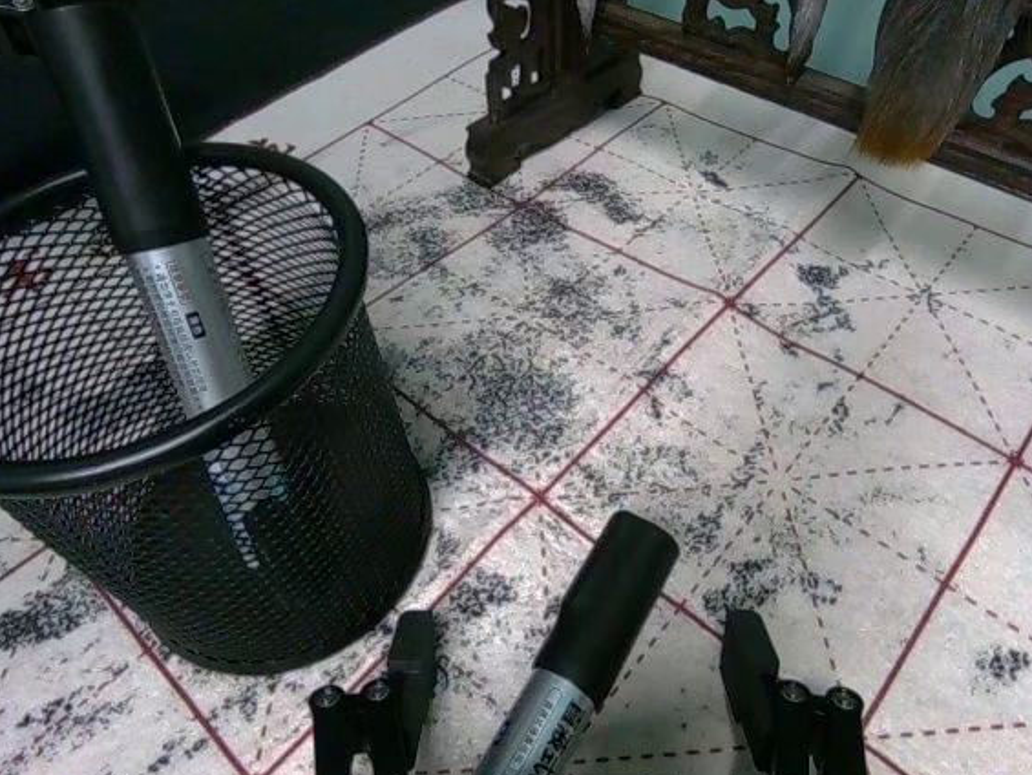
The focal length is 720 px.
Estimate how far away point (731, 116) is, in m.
0.33
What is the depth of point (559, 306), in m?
0.26
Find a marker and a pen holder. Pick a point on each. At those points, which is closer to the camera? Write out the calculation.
Marker: pixel (609, 602), depth ≈ 17.3 cm
Pen holder: pixel (77, 470), depth ≈ 10.6 cm
Depths: 10.6 < 17.3
Closer to the camera: pen holder
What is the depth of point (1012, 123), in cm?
20.1
